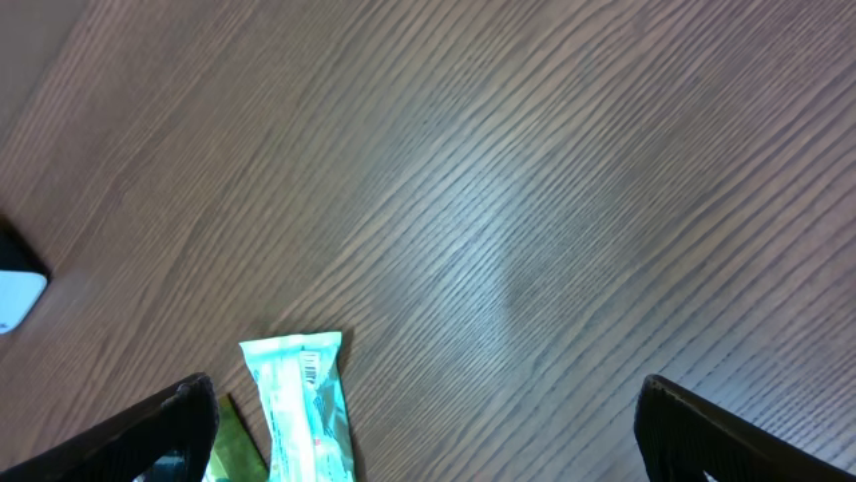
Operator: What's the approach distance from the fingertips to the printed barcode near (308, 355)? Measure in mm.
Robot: About 192 millimetres.
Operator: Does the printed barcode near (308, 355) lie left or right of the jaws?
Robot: Left.
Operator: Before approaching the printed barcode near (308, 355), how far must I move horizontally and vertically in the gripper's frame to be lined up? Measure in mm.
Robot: 90 millimetres left and 147 millimetres down.
